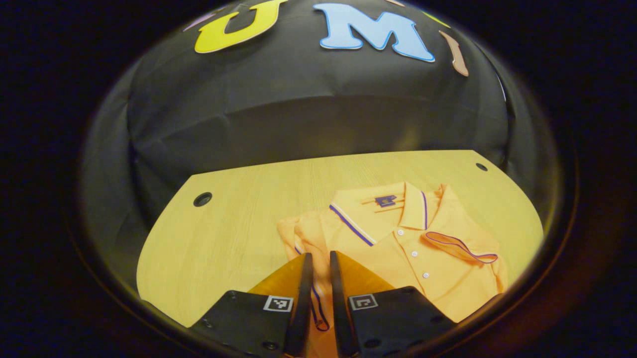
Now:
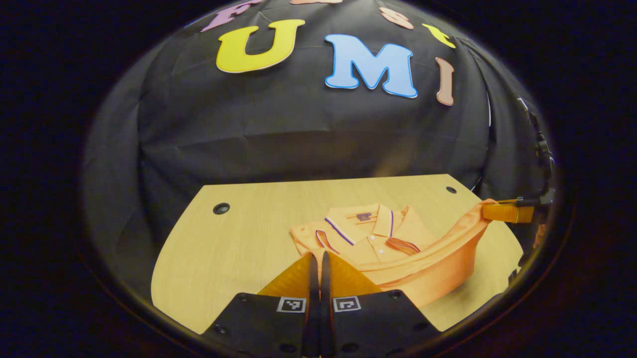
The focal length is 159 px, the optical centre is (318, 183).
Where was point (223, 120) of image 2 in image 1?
[206, 99]
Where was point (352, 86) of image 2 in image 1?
[355, 47]
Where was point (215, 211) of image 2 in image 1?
[196, 202]
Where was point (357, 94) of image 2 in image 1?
[363, 55]
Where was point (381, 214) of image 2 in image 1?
[409, 197]
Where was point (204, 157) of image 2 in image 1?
[190, 144]
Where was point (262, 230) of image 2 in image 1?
[243, 225]
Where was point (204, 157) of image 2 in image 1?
[191, 144]
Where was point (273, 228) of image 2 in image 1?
[258, 222]
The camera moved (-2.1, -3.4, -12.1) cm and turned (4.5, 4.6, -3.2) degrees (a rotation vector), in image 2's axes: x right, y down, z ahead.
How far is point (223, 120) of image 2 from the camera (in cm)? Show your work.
Same point in image 1: (206, 99)
Lens distortion: too large to triangulate
Depth ≈ 45.7 cm
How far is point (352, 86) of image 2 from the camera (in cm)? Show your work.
Same point in image 1: (355, 47)
Lens distortion: too large to triangulate
Depth ≈ 43.3 cm
